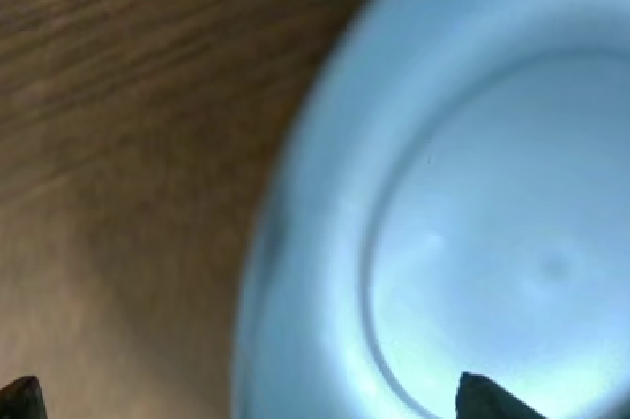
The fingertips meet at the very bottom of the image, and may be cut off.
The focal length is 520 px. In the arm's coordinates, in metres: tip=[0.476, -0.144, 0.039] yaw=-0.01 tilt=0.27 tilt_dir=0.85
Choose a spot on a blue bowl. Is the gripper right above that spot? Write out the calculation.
Blue bowl: at (535, 249)
Spot straight below the gripper: (209, 307)
Offset right in the picture ≈ 0.092 m
Offset up in the picture ≈ 0.014 m
Picture right, in the arm's axes = (cos(yaw), sin(yaw)) = (cos(-0.01), sin(-0.01)) = (1.000, -0.010)
Picture up, in the arm's axes = (-sin(yaw), cos(yaw)) = (0.010, 1.000)
Move = offset right * picture right + offset up * picture up = 0.092 * (1.000, -0.010) + 0.014 * (0.010, 1.000) = (0.092, 0.013) m
Target = tip + move = (0.476, -0.144) + (0.092, 0.013) = (0.568, -0.131) m
Distance to move = sqrt(0.092^2 + 0.013^2) = 0.093 m
Lined up (within 0.02 m)? 0.093 >= 0.02, so no
